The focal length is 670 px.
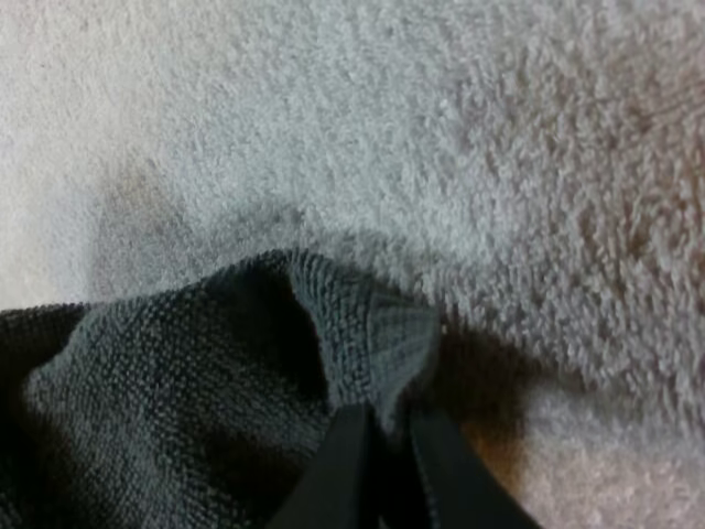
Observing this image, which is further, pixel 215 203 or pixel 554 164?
pixel 215 203

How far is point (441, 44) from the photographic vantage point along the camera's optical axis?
5.37 inches

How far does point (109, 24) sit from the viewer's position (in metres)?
0.231

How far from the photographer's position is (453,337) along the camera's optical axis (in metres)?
0.156

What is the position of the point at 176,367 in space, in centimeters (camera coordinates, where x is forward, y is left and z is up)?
(17.4, 4.7, -2.4)

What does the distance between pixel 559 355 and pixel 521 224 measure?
0.028 m

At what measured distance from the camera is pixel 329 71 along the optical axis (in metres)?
0.161

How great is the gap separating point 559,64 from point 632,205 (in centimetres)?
2.8

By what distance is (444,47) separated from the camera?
13.6 cm

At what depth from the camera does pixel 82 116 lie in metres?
0.267

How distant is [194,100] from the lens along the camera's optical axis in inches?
8.13

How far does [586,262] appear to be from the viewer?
4.99 inches

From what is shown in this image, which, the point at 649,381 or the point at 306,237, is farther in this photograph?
the point at 306,237

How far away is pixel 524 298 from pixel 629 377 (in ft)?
0.082

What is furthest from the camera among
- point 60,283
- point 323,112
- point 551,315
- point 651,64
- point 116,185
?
point 60,283

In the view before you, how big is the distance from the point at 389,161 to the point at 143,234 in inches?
5.36

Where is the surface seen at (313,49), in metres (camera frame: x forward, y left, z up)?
(0.163, 0.011, 0.054)

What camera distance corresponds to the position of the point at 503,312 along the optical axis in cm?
14.3

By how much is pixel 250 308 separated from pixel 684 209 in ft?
0.360

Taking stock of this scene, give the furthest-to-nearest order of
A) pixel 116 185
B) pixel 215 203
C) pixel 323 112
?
1. pixel 116 185
2. pixel 215 203
3. pixel 323 112

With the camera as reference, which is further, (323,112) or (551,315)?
(323,112)

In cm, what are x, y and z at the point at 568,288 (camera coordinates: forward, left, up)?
(13.1, -4.1, -0.3)

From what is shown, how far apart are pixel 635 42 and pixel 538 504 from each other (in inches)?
3.90
